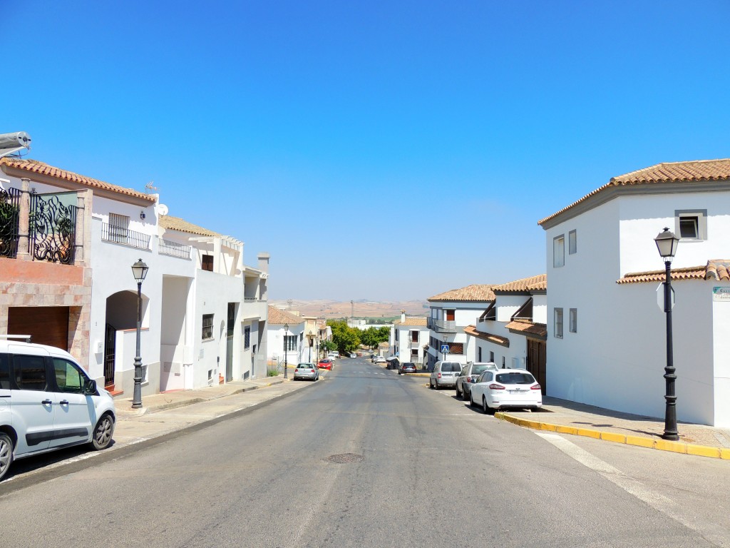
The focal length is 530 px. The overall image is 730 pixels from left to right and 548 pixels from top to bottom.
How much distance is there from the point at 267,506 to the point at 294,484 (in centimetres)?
98

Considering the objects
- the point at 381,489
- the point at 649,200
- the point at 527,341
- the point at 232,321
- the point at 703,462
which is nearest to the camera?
the point at 381,489

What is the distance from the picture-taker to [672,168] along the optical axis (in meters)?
18.1

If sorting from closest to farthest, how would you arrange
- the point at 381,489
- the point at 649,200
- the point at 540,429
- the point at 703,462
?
the point at 381,489, the point at 703,462, the point at 540,429, the point at 649,200

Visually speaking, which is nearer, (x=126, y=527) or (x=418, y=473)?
(x=126, y=527)

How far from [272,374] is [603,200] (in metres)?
34.4

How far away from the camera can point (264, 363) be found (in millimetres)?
40906

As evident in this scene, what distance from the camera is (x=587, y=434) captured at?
462 inches

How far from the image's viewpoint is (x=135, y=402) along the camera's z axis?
14992 mm

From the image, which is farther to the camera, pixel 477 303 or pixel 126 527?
pixel 477 303

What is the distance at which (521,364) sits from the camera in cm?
2800

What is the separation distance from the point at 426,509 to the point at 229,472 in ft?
10.8

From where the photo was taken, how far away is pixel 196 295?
23.8m

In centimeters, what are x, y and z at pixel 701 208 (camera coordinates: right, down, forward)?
(1039, -202, 1623)

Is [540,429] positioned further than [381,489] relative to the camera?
Yes

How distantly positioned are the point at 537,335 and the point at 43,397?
21203 millimetres

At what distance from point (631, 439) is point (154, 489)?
30.0 ft

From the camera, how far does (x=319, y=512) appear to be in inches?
234

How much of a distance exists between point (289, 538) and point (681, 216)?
16058mm

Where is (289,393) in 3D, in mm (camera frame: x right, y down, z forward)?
(-3997, 6287, 27656)

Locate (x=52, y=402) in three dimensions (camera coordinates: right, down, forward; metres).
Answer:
(-4.89, 2.00, 8.22)

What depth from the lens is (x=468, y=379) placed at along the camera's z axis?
908 inches

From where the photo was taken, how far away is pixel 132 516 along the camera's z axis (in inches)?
229
